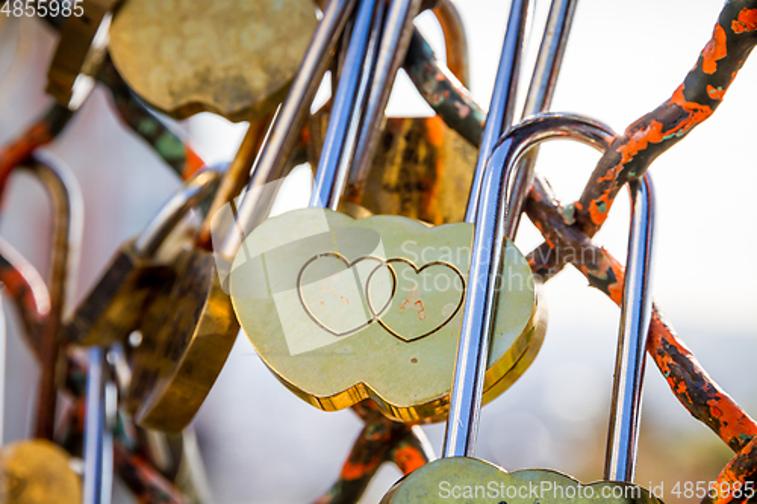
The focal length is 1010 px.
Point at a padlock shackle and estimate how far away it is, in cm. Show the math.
Position in the image: (489, 262)
Endpoints: (444, 456), (544, 114)
Size in the image = √((544 - 444)² + (456 - 114)²) = 356 px
Real size ≈ 7.4 cm
Distance from the camera = focal length × real size / size in the image = 1010 × 7.4 / 356 = 21.0 cm
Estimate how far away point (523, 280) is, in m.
0.213
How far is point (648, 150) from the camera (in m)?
0.212
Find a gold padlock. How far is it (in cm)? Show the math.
Position in the image: (188, 324)
Endpoints: (155, 427), (252, 130)
Size in the image = √((252 - 155)² + (427 - 130)²) = 312 px
Real size ≈ 7.9 cm
Distance from the camera = focal length × real size / size in the image = 1010 × 7.9 / 312 = 25.6 cm
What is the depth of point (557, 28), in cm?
23.8
